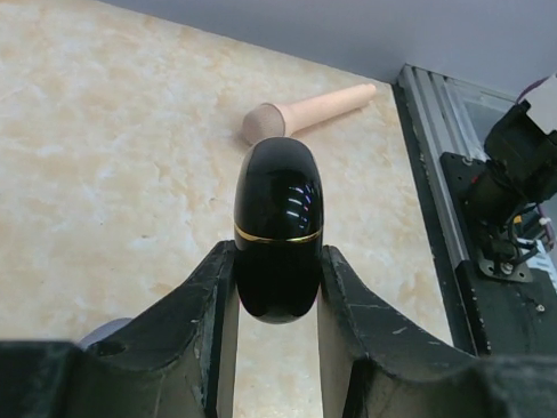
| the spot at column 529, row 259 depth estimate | 0.584m |
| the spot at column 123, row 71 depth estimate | 0.585m |
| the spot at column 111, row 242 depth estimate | 0.432m |
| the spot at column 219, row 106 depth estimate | 0.598m |
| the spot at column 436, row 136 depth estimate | 0.702m |
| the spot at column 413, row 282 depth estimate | 0.510m |
